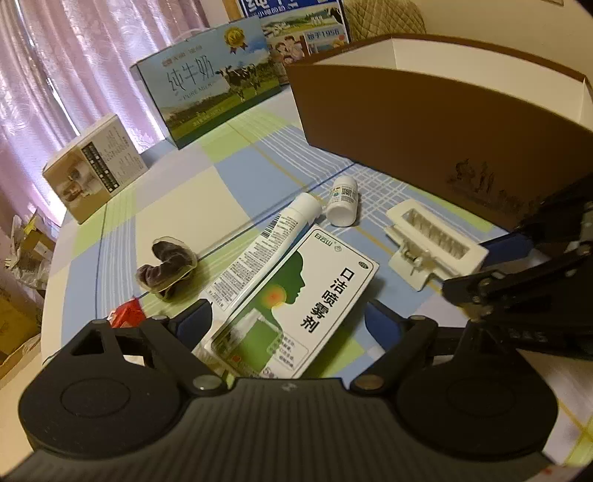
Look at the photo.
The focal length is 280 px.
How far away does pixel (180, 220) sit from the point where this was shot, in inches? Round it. About 13in from the camera.
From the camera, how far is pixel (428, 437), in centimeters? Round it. It's roughly 4cm from the lens.
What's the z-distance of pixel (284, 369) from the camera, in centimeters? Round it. The camera is 14cm from pixel (284, 369).
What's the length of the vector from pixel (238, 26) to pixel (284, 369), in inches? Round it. That's roughly 23in.
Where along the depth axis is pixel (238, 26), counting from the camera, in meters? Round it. Around 0.43m.
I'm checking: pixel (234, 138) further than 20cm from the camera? yes
